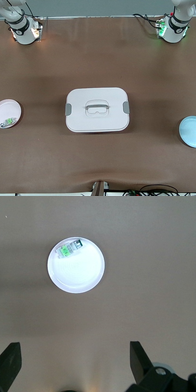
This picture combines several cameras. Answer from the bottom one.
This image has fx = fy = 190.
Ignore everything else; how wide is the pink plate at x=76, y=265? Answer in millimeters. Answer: 186 mm.
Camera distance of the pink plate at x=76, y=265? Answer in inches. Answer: 24.3 in.
